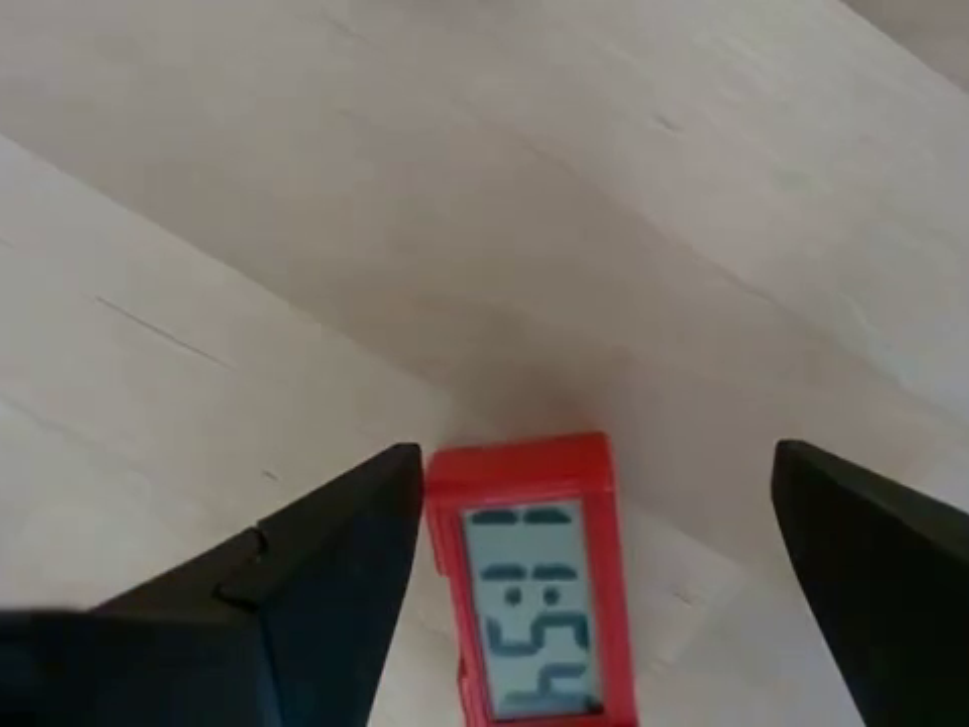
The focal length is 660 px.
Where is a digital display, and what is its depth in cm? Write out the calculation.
Pixel: (527, 548)
Edge pixels: (477, 617), (589, 604)
Apparent size = √((589 − 477)² + (617 − 604)²) = 113 px
Real size ≈ 2.0 cm
Depth = focal length × real size ÷ apparent size = 660 × 2.0 ÷ 113 = 11.7 cm
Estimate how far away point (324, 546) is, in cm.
7.0
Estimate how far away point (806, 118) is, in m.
0.111
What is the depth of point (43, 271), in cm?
12.1
